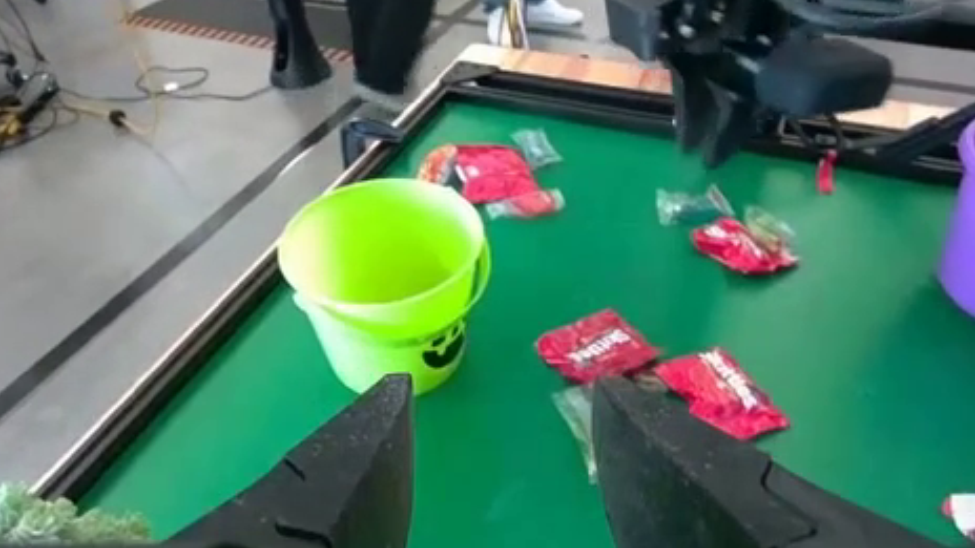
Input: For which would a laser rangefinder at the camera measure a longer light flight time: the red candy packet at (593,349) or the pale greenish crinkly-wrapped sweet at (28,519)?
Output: The red candy packet
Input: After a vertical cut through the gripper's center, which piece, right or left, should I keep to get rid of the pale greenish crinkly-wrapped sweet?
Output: Right
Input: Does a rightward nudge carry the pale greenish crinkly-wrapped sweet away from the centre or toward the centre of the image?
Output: Toward the centre
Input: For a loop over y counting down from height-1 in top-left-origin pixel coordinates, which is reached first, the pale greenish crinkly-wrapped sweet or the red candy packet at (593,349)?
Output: The pale greenish crinkly-wrapped sweet
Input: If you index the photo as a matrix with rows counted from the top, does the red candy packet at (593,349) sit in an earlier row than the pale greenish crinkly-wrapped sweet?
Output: Yes
